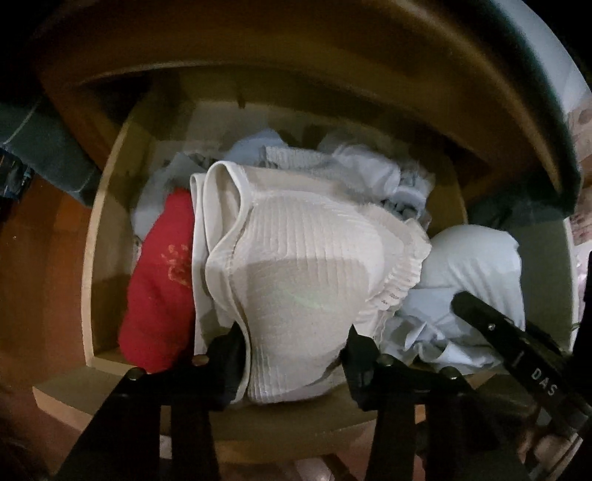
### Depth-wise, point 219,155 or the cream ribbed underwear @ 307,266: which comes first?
cream ribbed underwear @ 307,266

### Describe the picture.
A black gripper reaches into an open wooden drawer holding a cream ribbed garment, a red cloth and several pale grey or bluish fabric items.

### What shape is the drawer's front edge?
The drawer's front edge looks curved.

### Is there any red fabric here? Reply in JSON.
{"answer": "yes"}

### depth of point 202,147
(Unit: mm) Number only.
208

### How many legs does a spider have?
A spider has eight legs.

